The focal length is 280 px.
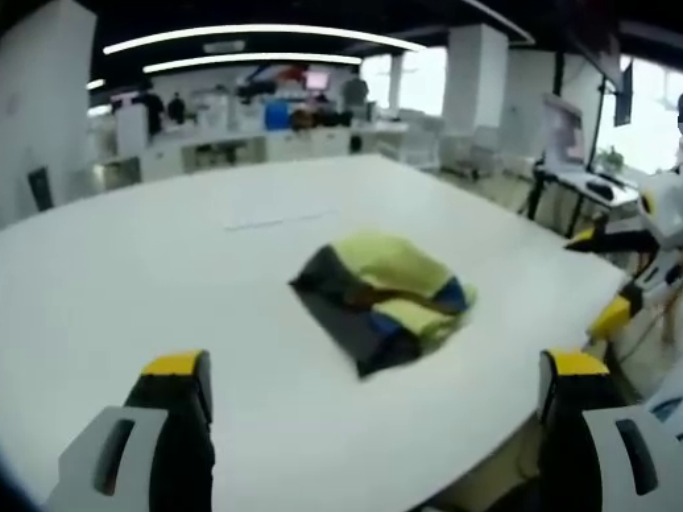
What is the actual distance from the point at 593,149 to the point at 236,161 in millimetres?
4561

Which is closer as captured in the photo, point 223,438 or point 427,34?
point 223,438

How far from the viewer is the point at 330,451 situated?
0.684ft

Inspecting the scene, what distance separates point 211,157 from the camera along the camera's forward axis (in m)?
4.031

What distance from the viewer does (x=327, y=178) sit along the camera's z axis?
930 mm

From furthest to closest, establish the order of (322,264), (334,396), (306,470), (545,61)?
1. (545,61)
2. (322,264)
3. (334,396)
4. (306,470)

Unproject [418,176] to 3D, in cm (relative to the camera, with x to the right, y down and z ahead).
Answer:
(28.8, -30.0, 99.7)

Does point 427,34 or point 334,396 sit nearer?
point 334,396

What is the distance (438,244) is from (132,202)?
3.086 ft

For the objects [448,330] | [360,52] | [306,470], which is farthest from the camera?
[360,52]

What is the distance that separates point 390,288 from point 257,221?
37.9cm

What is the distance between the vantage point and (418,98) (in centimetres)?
468.1

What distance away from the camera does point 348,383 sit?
0.278 m

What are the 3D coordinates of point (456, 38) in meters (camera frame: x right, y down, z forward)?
(1.756, -3.461, 3.195)

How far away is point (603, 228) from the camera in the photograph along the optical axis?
236mm

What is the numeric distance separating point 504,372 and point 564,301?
0.717 feet

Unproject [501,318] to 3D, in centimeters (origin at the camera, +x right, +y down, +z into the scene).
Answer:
(22.8, 9.5, 35.0)

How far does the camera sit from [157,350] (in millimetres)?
290

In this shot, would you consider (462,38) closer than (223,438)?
No

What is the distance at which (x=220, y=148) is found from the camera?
3988 millimetres

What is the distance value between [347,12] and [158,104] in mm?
3447

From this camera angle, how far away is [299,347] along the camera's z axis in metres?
0.320

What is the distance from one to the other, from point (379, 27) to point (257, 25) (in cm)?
227.5
